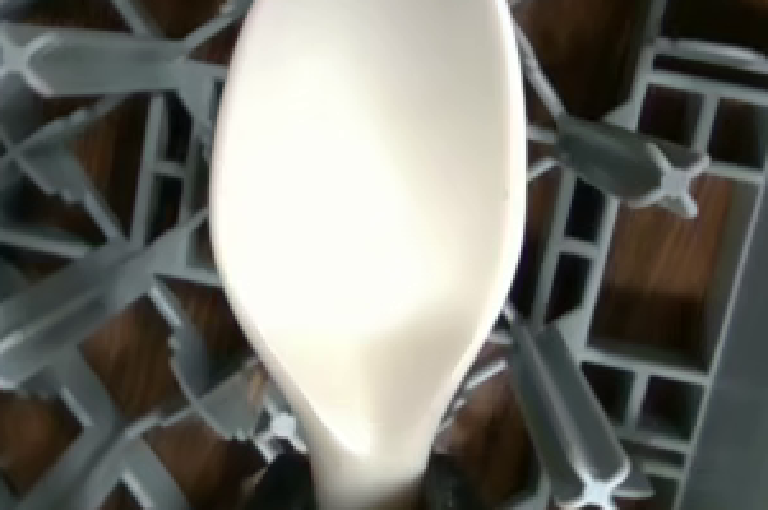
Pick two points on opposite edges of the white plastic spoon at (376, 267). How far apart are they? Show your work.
Real span ≈ 3.5 cm
Endpoints: (218, 267), (516, 267)
Span in pixels = 516 − 218 = 298 px
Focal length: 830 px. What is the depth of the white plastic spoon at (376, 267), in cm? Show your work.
Depth = focal length × real span ÷ span in pixels = 830 × 3.5 ÷ 298 = 9.7 cm
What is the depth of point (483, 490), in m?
0.230
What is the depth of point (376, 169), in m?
0.098
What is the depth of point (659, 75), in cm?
19.9
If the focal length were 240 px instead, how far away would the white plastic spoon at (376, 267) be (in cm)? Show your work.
Depth = focal length × real span ÷ span in pixels = 240 × 3.5 ÷ 298 = 2.8 cm
